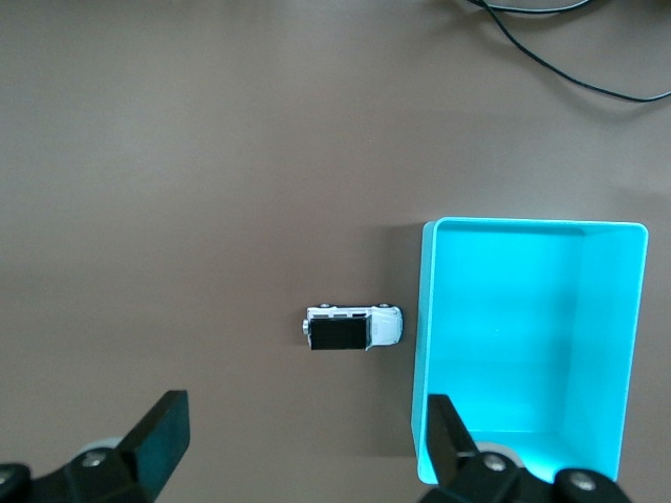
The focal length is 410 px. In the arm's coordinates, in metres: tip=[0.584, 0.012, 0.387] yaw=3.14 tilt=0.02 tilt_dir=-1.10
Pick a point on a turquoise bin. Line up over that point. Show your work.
Turquoise bin: pixel (425, 346)
Where the gripper would land: (329, 268)
Offset right in the picture ≈ 0.112 m
Offset up in the picture ≈ -0.082 m
Picture right, in the arm's axes = (cos(yaw), sin(yaw)) = (cos(3.14), sin(3.14)) = (-1.000, 0.002)
Picture up, in the arm's axes = (-sin(yaw), cos(yaw)) = (-0.002, -1.000)
Move = offset right × picture right + offset up × picture up = 0.112 × (-1.000, 0.002) + (-0.082) × (-0.002, -1.000) = (-0.112, 0.082) m
New position = tip + move = (0.584, 0.012) + (-0.112, 0.082) = (0.472, 0.094) m
Distance to move = √((-0.112)² + 0.082²) = 0.139 m
Lined up to begin with (within 0.02 m)? 0.139 ≥ 0.02, so no
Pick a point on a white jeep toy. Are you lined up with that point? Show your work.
White jeep toy: pixel (354, 327)
Where the gripper would land: (329, 268)
Offset right in the picture ≈ 0.031 m
Offset up in the picture ≈ -0.069 m
Picture right, in the arm's axes = (cos(yaw), sin(yaw)) = (cos(3.14), sin(3.14)) = (-1.000, 0.002)
Picture up, in the arm's axes = (-sin(yaw), cos(yaw)) = (-0.002, -1.000)
Move = offset right × picture right + offset up × picture up = 0.031 × (-1.000, 0.002) + (-0.069) × (-0.002, -1.000) = (-0.031, 0.069) m
New position = tip + move = (0.584, 0.012) + (-0.031, 0.069) = (0.553, 0.081) m
Distance to move = √((-0.031)² + 0.069²) = 0.076 m
Lined up (within 0.02 m)? 0.076 ≥ 0.02, so no
